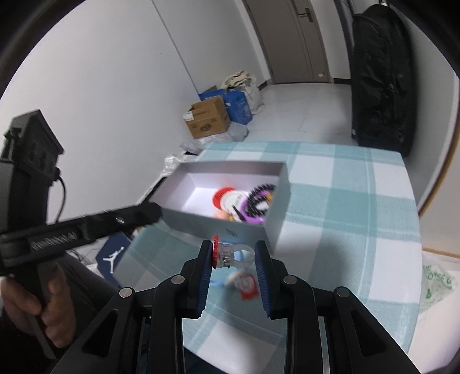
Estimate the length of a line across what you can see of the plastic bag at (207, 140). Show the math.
Physical size ≈ 49.1 cm
Edges: (182, 148), (247, 128)
Size in pixels = sqrt((247 - 182)^2 + (148 - 128)^2) = 68 px
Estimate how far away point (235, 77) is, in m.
1.22
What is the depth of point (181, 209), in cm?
30.5
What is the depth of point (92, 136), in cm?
68.7
